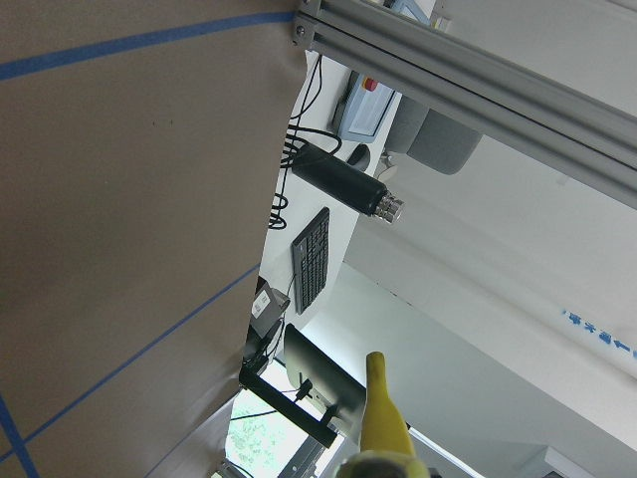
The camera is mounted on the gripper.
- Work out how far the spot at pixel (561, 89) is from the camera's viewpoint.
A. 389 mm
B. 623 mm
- A.
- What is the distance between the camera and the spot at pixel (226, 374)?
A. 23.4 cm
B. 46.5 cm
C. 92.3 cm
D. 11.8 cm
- C.
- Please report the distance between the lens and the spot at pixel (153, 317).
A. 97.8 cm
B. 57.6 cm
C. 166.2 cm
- B.
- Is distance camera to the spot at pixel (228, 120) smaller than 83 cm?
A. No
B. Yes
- B.
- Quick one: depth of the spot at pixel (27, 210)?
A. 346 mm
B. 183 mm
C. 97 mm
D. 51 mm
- A.
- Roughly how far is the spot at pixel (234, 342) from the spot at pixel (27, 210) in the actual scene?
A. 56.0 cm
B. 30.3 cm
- A.
